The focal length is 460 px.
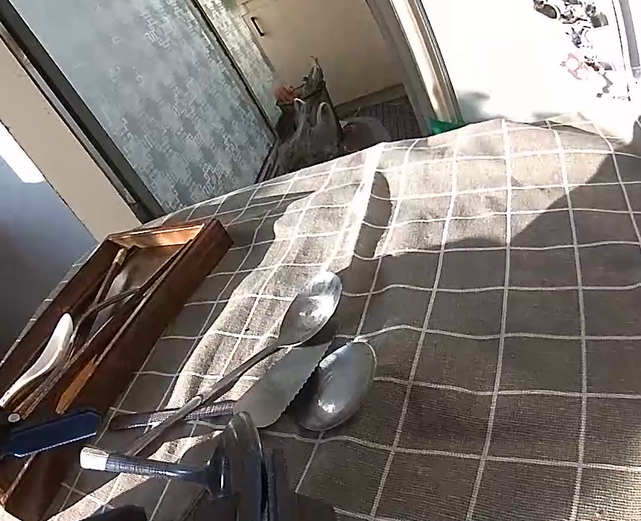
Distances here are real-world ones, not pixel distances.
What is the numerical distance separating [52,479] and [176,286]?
0.174 metres

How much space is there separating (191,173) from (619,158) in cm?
116.2

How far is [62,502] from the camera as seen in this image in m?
0.233

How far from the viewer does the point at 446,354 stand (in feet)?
0.707

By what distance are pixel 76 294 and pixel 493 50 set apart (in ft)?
2.518

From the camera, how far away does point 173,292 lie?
34.3 centimetres

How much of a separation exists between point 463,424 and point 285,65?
214.9cm

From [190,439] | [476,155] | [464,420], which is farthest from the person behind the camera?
[476,155]

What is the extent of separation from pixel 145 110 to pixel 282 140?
832 millimetres

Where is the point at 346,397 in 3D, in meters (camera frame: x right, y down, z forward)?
(0.013, 0.065, 0.211)

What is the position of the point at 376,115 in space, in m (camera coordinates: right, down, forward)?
(0.268, -0.677, 2.048)

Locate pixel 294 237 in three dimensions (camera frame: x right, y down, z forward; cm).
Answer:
(-2.0, -1.8, 35.8)

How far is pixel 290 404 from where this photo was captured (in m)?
0.229

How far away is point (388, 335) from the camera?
9.42 inches

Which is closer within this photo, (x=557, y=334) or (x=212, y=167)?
(x=557, y=334)

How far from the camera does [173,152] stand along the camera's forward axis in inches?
47.75

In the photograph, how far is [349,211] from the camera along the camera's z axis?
0.353 metres

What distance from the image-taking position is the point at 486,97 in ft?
2.585

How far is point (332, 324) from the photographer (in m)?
0.264

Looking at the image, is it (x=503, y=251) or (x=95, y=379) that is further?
(x=95, y=379)

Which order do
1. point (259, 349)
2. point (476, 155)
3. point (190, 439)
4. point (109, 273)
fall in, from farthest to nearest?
point (109, 273)
point (476, 155)
point (259, 349)
point (190, 439)

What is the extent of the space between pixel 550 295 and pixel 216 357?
0.671 feet

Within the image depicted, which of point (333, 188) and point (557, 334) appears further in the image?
point (333, 188)
